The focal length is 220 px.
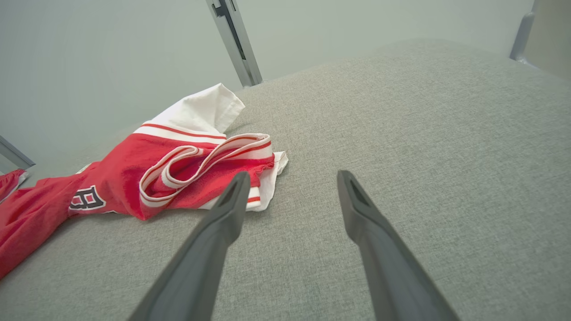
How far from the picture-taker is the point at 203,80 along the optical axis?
30.80 inches

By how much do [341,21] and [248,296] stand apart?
79.8 cm

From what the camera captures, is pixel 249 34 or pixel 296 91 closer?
pixel 296 91

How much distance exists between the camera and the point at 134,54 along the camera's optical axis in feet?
2.308

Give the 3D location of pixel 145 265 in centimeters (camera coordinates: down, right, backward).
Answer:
(9.5, -12.7, -19.8)

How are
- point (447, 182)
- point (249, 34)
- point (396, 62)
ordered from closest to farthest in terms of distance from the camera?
point (447, 182), point (396, 62), point (249, 34)

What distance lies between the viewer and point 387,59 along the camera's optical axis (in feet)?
1.212

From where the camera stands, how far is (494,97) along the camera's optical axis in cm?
23.5

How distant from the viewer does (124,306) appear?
0.179 m

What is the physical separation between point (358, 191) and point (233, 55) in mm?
774

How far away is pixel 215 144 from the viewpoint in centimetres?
23.6

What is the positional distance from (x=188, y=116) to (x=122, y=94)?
28.59 inches

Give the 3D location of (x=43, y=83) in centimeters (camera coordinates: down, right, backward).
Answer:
(-26.6, -83.4, -71.5)

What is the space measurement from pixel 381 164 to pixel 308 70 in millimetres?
293

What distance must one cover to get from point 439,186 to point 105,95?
1.004 meters

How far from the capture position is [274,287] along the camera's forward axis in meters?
0.163

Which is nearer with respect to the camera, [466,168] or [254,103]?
[466,168]

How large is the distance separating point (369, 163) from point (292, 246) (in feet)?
0.346

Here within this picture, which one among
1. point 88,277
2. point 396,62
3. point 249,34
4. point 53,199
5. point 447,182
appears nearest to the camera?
point 447,182

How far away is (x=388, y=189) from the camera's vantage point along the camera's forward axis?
0.621ft

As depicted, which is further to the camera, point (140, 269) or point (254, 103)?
point (254, 103)

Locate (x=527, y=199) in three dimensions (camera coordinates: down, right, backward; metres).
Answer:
(0.029, 0.180, -0.157)

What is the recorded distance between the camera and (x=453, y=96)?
0.251 metres
